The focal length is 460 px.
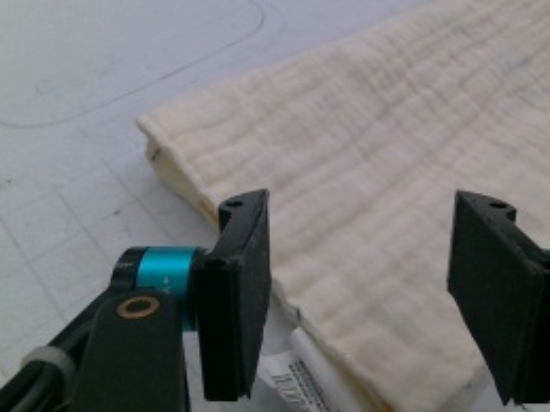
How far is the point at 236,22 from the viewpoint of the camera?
24.7cm

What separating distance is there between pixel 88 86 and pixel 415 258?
16.1cm

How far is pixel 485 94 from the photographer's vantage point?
0.202 meters

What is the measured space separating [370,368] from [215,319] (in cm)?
7.3

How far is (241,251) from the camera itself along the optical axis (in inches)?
3.01

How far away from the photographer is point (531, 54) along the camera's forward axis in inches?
8.36

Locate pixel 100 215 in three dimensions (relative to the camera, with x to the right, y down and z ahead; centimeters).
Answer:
(-6.1, 0.3, 16.8)

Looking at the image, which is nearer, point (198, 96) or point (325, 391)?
point (325, 391)

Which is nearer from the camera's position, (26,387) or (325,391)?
(26,387)

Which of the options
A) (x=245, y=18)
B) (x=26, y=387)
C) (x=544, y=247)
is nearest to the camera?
(x=26, y=387)

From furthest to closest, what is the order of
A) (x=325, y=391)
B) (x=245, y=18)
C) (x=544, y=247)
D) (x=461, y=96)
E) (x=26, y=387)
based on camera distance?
(x=245, y=18), (x=461, y=96), (x=544, y=247), (x=325, y=391), (x=26, y=387)

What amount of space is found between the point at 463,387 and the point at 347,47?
0.451 ft

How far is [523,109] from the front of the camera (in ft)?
0.653

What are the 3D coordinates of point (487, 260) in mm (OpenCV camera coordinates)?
(39, 10, 82)

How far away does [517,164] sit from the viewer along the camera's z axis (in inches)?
7.06

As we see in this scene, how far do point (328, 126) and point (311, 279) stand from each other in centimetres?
6.4

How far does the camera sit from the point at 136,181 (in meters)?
0.178

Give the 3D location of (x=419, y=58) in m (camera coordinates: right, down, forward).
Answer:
(0.064, -0.066, 0.200)

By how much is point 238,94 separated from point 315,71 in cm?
3.4

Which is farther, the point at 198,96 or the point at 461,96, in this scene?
the point at 461,96

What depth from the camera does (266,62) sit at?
0.224 metres

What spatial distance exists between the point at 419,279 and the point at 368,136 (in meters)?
0.066

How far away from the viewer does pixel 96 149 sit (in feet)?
0.618
